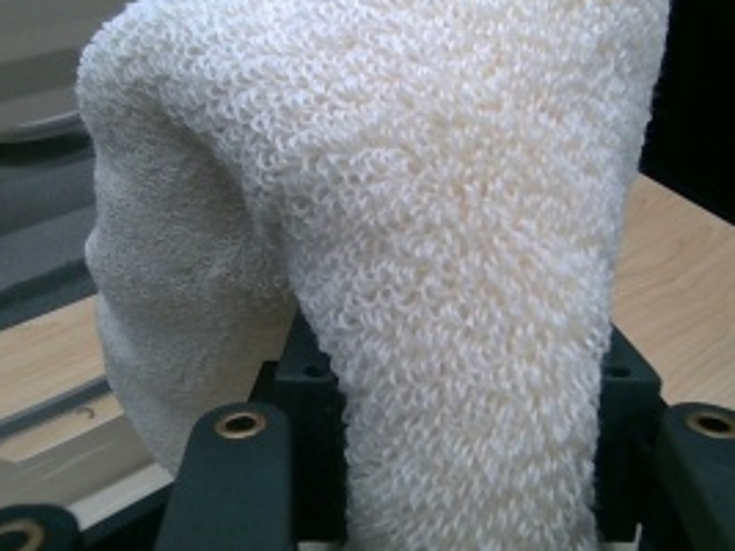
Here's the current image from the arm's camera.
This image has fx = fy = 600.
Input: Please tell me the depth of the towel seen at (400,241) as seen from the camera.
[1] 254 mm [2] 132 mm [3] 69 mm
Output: [3] 69 mm
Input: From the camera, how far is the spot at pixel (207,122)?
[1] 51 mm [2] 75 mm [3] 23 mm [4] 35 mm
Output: [2] 75 mm
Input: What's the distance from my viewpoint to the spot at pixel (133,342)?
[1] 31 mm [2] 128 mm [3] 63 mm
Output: [2] 128 mm
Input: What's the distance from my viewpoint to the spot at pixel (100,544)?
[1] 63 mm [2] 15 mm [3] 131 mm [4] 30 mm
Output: [1] 63 mm
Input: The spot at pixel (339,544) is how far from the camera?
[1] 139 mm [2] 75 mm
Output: [2] 75 mm
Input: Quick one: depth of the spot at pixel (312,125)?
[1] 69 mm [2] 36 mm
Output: [1] 69 mm
